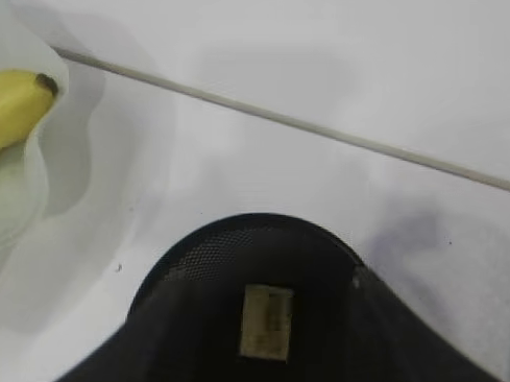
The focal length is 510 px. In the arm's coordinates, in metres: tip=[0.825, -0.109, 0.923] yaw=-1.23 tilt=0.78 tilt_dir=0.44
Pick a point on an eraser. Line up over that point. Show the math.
Eraser: at (266, 320)
Spot straight below the gripper: (286, 322)
Gap right in the picture ≈ -0.008 m
Gap up in the picture ≈ 0.001 m
Picture right, in the arm's axes = (cos(yaw), sin(yaw)) = (cos(-1.23), sin(-1.23)) = (0.334, -0.942)
Picture up, in the arm's axes = (-sin(yaw), cos(yaw)) = (0.942, 0.334)
Move = gap right × picture right + gap up × picture up = -0.008 × (0.334, -0.942) + 0.001 × (0.942, 0.334) = (-0.002, 0.008) m
Target = tip + move = (0.825, -0.109) + (-0.002, 0.008) = (0.823, -0.101) m
Length of the move = √((-0.002)² + 0.008²) = 0.008 m
Lined up before moving (within 0.02 m)? 0.008 < 0.02, so yes
